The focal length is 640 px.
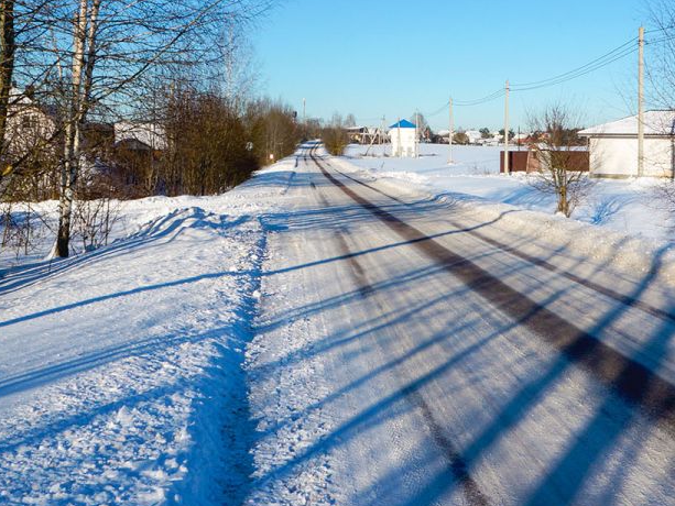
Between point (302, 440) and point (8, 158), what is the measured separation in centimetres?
490

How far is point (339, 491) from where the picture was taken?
3.07 m

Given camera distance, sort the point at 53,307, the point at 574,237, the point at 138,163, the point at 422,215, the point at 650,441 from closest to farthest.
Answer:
the point at 650,441 < the point at 53,307 < the point at 574,237 < the point at 138,163 < the point at 422,215

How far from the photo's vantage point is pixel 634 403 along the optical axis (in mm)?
3745

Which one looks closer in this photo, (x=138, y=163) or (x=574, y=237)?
(x=574, y=237)

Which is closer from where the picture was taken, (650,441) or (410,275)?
(650,441)

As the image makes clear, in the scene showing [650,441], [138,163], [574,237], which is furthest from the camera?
[138,163]

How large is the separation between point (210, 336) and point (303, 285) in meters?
2.54

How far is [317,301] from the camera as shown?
7180 mm

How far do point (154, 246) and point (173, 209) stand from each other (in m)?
6.39

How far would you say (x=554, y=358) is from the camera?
15.5ft

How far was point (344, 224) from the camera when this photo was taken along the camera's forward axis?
1458 centimetres

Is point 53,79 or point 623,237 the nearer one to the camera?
point 53,79

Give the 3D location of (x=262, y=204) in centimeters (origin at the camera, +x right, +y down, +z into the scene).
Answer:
(-218, -156, 2036)

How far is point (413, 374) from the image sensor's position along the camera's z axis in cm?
463

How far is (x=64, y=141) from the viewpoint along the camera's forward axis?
7.94 m

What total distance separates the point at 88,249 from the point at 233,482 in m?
8.60

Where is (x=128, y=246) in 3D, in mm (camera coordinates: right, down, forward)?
(-3188, -158, 10951)

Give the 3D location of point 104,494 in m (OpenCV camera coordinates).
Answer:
(-0.92, 0.97, 3.01)

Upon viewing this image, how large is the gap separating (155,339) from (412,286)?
126 inches

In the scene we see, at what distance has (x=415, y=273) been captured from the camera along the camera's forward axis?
8548 millimetres

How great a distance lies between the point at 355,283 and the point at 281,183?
2414 centimetres

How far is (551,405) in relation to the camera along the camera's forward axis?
3.83 meters
